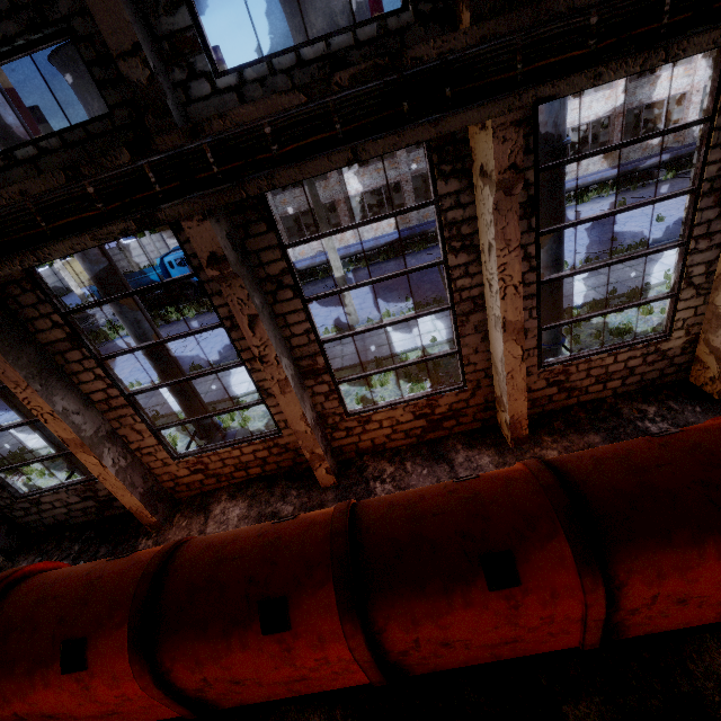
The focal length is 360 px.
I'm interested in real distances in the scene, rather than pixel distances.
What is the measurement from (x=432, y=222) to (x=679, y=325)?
18.3 meters

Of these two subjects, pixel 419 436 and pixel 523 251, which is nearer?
pixel 523 251

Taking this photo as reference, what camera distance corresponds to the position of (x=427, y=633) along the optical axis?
15.2 feet

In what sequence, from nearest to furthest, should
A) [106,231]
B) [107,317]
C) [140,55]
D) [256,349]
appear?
[140,55] < [106,231] < [256,349] < [107,317]

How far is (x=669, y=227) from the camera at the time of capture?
16.4m

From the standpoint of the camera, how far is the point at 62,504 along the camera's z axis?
377 inches

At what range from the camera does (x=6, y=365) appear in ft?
21.3

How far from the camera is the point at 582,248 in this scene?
17.0 m

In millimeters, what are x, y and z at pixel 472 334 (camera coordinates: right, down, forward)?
(2351, -555, 7562)

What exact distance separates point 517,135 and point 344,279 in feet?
36.9

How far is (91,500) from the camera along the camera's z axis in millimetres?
9570

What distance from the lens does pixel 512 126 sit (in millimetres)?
4809

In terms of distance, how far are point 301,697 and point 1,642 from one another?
4.50 metres

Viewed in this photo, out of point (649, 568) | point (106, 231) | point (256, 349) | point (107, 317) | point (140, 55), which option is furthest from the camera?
point (107, 317)

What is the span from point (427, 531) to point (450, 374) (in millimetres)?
7460

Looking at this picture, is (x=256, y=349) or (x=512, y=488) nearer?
(x=512, y=488)

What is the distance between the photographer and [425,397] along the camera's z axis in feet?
27.5

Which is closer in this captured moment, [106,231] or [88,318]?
[106,231]

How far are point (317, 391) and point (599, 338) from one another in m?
9.13

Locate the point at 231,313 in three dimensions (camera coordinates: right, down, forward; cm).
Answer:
(-252, -91, 705)

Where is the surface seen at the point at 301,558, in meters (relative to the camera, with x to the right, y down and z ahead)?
(-0.83, 2.77, 5.05)

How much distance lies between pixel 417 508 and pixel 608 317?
10771 mm

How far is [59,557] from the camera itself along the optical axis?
29.9ft
